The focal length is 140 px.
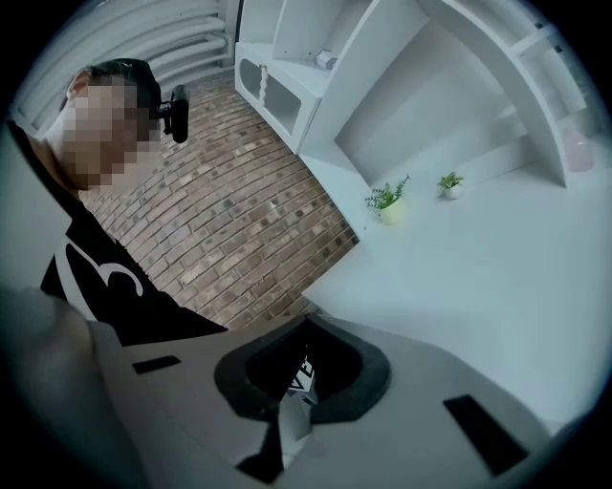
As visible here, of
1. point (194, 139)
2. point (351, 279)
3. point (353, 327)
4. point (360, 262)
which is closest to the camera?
point (353, 327)

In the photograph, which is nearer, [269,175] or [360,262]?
[360,262]

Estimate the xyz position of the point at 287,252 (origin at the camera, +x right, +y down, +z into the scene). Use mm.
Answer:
(-94, 43, 667)

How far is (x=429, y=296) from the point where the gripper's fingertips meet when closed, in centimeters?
21.1

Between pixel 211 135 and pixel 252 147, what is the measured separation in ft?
0.858

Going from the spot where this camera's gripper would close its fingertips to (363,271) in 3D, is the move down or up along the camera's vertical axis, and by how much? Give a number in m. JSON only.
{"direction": "down", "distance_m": 0.028}

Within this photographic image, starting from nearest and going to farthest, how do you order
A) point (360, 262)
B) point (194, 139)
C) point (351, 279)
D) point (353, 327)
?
1. point (353, 327)
2. point (351, 279)
3. point (360, 262)
4. point (194, 139)

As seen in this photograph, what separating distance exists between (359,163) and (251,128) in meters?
0.654

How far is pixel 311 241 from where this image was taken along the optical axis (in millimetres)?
712

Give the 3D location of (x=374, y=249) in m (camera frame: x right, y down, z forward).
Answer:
(0.231, 0.022, 0.478)

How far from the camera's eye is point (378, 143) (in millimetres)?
564

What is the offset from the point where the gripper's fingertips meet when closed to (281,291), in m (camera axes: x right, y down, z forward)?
(-0.111, 0.167, 0.528)

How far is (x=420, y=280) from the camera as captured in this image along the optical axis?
0.221 meters

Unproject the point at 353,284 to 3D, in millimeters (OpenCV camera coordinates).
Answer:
(123, 110, 373)

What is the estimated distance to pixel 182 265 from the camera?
51.0cm

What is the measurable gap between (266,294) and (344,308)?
1.366 feet

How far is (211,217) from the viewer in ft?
1.896

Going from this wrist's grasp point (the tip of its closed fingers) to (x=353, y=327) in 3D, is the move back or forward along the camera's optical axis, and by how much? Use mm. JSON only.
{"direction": "back", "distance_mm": 24}

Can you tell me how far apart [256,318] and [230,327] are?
122 mm

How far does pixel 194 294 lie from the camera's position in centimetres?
51.2

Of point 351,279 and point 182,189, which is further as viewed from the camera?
point 182,189

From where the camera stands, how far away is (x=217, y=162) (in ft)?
2.000

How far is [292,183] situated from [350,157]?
363mm

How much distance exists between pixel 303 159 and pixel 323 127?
16.7 centimetres

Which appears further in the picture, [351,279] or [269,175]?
[269,175]

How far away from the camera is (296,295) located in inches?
25.73

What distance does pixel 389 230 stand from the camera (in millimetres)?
527
